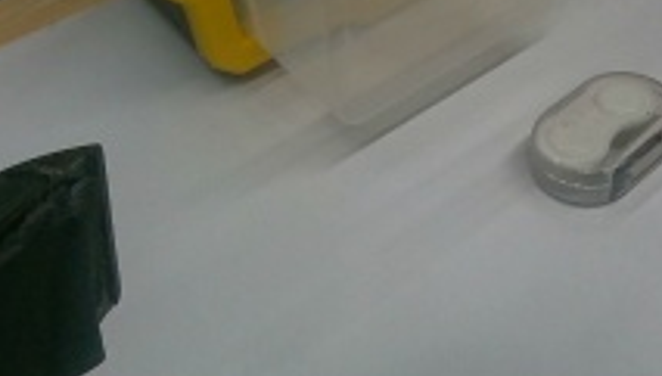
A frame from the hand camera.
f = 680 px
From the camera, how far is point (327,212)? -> 0.269 meters.
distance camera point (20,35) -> 0.424 meters.
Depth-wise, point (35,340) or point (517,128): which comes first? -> Point (35,340).
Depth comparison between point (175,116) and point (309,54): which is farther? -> Point (175,116).
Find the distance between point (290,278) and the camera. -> 0.252 meters.
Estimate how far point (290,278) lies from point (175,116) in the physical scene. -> 0.114 meters.
